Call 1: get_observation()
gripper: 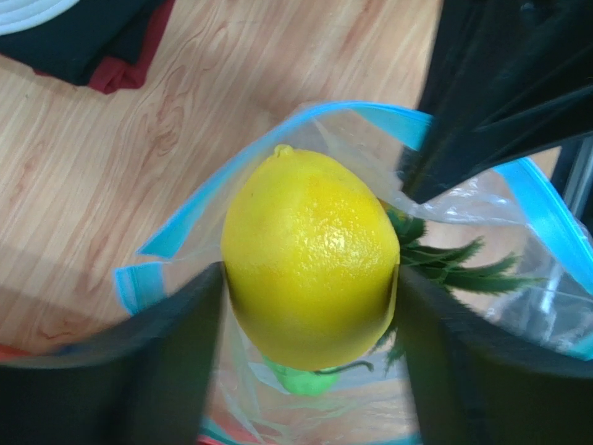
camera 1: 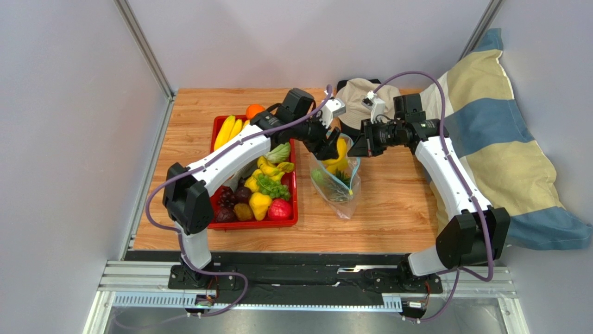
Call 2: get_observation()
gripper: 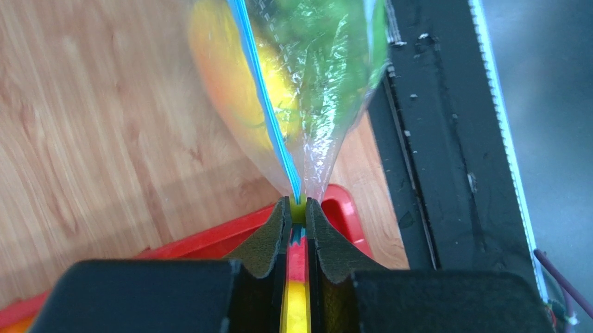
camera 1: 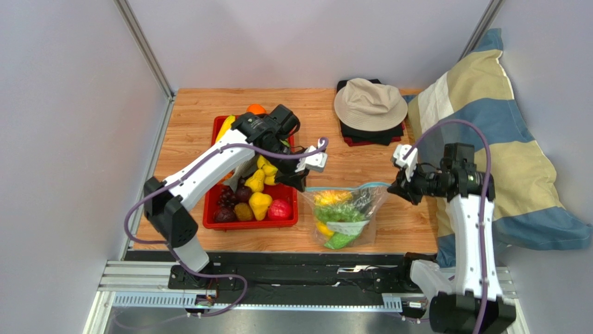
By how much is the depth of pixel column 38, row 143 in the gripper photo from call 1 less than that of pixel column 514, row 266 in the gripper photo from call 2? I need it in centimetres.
5.5
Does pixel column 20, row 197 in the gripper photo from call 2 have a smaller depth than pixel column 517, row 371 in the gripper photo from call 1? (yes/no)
no
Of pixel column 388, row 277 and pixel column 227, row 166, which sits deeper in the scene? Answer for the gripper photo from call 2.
pixel column 227, row 166
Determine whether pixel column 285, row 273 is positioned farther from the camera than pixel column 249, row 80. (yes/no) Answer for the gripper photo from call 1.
no
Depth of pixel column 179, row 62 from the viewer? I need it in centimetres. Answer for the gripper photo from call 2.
33.2
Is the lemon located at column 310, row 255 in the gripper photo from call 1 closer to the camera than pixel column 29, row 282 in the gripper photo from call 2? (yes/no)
yes
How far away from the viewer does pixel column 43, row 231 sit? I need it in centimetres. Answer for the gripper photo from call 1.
32.5
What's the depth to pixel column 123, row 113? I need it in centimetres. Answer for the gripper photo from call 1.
34.3
